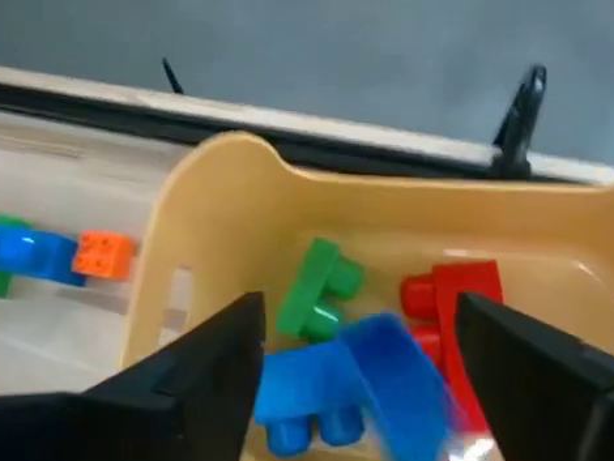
How much farther forward along the tool axis is the blurred blue block located at (389,385) than the fingertips? Roughly is fine. Approx. 71 mm.
What lateral and vertical jog brings the TCP onto the line toward the blurred blue block located at (389,385)? Roughly is fine. The offset is 20 mm right and 85 mm down.
How far do the arm's fingertips sit from the green block located at (320,290)? Roughly is fine. That's about 167 mm.
